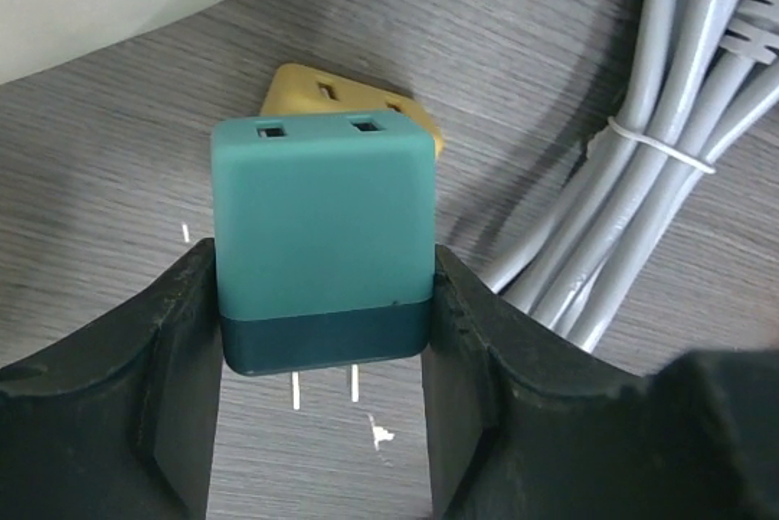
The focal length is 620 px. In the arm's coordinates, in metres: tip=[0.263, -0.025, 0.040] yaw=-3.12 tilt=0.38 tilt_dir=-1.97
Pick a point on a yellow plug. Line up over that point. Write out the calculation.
Yellow plug: at (310, 91)
Where the gripper would land: (319, 252)
Error right in the image ≈ 0.000 m
Error up in the image ≈ 0.036 m
Image right, in the arm's axes = (cos(yaw), sin(yaw)) = (cos(-3.12), sin(-3.12)) = (-1.000, -0.022)
Image up, in the arm's axes = (-sin(yaw), cos(yaw)) = (0.022, -1.000)
Move = error right × image right + error up × image up = 0.000 × (-1.000, -0.022) + 0.036 × (0.022, -1.000) = (0.001, -0.036) m
New position = tip + move = (0.263, -0.025) + (0.001, -0.036) = (0.264, -0.061) m
Length of the move = √(0.001² + (-0.036)²) = 0.036 m
Lined up to begin with (within 0.02 m)? 0.036 ≥ 0.02, so no
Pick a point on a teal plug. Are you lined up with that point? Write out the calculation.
Teal plug: at (323, 177)
Where the gripper would land: (319, 252)
Error right in the image ≈ -0.003 m
Error up in the image ≈ 0.035 m
Image right, in the arm's axes = (cos(yaw), sin(yaw)) = (cos(-3.12), sin(-3.12)) = (-1.000, -0.022)
Image up, in the arm's axes = (-sin(yaw), cos(yaw)) = (0.022, -1.000)
Move = error right × image right + error up × image up = -0.003 × (-1.000, -0.022) + 0.035 × (0.022, -1.000) = (0.004, -0.035) m
New position = tip + move = (0.263, -0.025) + (0.004, -0.035) = (0.267, -0.060) m
Length of the move = √(0.004² + (-0.035)²) = 0.035 m
Lined up (within 0.02 m)? 0.035 ≥ 0.02, so no
